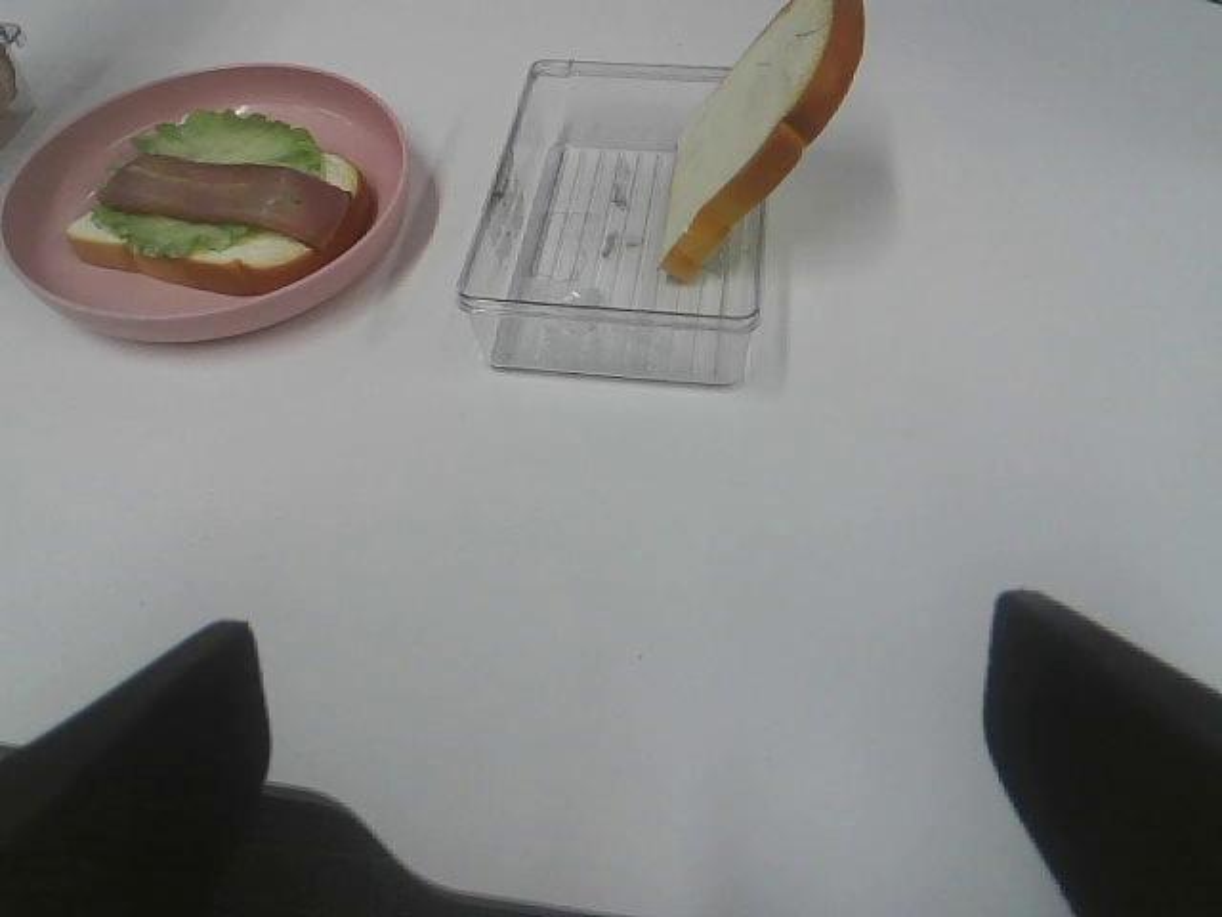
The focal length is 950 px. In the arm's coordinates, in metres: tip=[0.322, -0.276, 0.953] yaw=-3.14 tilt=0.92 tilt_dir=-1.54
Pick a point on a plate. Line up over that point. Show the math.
Plate: at (121, 304)
Spot straight below the gripper: (621, 882)
Offset right in the picture ≈ -0.243 m
Offset up in the picture ≈ 0.263 m
Picture right, in the arm's axes = (cos(yaw), sin(yaw)) = (cos(-3.14), sin(-3.14)) = (-1.000, -0.002)
Picture up, in the arm's axes = (-sin(yaw), cos(yaw)) = (0.002, -1.000)
Move = offset right * picture right + offset up * picture up = -0.243 * (-1.000, -0.002) + 0.263 * (0.002, -1.000) = (0.244, -0.263) m
New position = tip + move = (0.322, -0.276) + (0.244, -0.263) = (0.566, -0.539) m
Length of the move = sqrt(0.244^2 + (-0.263)^2) = 0.359 m
Lined up already (within 0.02 m)? 0.359 >= 0.02, so no
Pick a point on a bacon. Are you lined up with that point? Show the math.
Bacon: at (277, 199)
Spot straight below the gripper: (621, 882)
Offset right in the picture ≈ -0.164 m
Offset up in the picture ≈ 0.302 m
Picture right, in the arm's axes = (cos(yaw), sin(yaw)) = (cos(-3.14), sin(-3.14)) = (-1.000, -0.002)
Picture up, in the arm's axes = (-sin(yaw), cos(yaw)) = (0.002, -1.000)
Move = offset right * picture right + offset up * picture up = -0.164 * (-1.000, -0.002) + 0.302 * (0.002, -1.000) = (0.165, -0.302) m
New position = tip + move = (0.322, -0.276) + (0.165, -0.302) = (0.487, -0.578) m
Length of the move = sqrt(0.165^2 + (-0.302)^2) = 0.344 m
Lined up (within 0.02 m)? 0.344 >= 0.02, so no
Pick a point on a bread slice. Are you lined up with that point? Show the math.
Bread slice: at (745, 138)
Spot straight below the gripper: (621, 882)
Offset right in the picture ≈ 0.060 m
Offset up in the picture ≈ 0.299 m
Picture right, in the arm's axes = (cos(yaw), sin(yaw)) = (cos(-3.14), sin(-3.14)) = (-1.000, -0.002)
Picture up, in the arm's axes = (-sin(yaw), cos(yaw)) = (0.002, -1.000)
Move = offset right * picture right + offset up * picture up = 0.060 * (-1.000, -0.002) + 0.299 * (0.002, -1.000) = (-0.059, -0.299) m
New position = tip + move = (0.322, -0.276) + (-0.059, -0.299) = (0.263, -0.575) m
Length of the move = sqrt((-0.059)^2 + (-0.299)^2) = 0.305 m
Lined up (within 0.02 m)? 0.305 >= 0.02, so no
